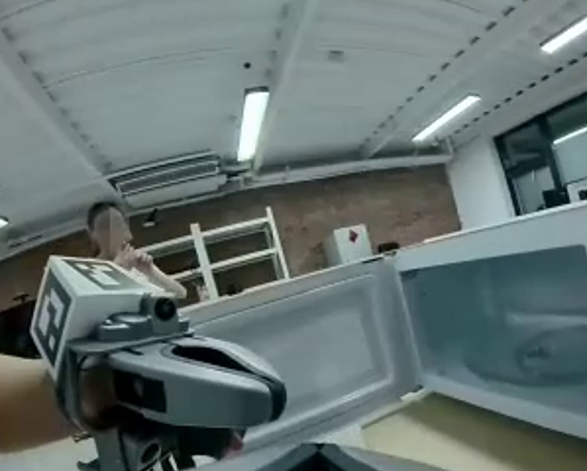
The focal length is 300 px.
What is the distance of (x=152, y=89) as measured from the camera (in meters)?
2.688

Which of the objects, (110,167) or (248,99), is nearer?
(248,99)

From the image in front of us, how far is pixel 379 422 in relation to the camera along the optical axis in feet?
1.335

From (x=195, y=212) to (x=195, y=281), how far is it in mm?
1128

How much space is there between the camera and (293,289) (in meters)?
0.423

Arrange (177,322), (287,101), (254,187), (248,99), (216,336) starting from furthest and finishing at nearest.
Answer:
(254,187)
(287,101)
(248,99)
(216,336)
(177,322)

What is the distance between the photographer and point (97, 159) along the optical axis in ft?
10.964

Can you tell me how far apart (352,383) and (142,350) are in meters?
0.343

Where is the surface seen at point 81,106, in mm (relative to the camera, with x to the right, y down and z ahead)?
(-1957, -1261, 2500)

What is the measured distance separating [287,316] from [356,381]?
15.4cm

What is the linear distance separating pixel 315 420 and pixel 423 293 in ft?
0.902

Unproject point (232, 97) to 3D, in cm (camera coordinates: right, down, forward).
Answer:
(-66.4, -150.4, 320.6)

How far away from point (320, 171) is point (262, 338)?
15.717 ft

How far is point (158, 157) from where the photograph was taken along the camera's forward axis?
3.941 meters

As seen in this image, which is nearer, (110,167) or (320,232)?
(110,167)

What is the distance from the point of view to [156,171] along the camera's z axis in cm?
392.9

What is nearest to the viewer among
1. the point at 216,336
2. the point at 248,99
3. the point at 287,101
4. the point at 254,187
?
the point at 216,336

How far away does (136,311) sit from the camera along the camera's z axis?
0.712 ft

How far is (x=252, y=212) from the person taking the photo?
481.8 centimetres

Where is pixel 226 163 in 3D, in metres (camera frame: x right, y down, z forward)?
(-0.974, -1.057, 4.422)

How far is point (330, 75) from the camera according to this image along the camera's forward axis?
3206 mm

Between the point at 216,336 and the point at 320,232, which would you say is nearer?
the point at 216,336

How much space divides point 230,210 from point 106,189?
1808 mm
